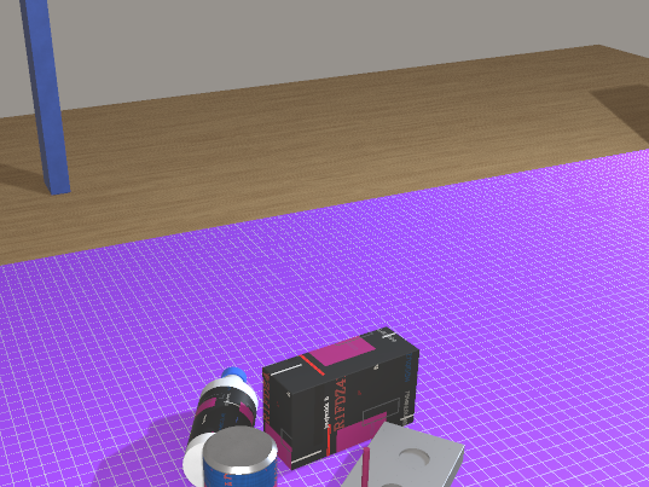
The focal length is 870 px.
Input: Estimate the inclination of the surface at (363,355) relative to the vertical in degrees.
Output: 90
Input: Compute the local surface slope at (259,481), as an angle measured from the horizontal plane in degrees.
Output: 90
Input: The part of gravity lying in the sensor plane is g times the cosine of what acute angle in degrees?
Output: 25
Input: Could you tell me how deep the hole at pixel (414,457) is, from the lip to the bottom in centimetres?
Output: 0.3
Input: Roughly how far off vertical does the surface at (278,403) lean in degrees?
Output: 0
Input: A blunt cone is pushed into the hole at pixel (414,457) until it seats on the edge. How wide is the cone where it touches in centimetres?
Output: 3.2
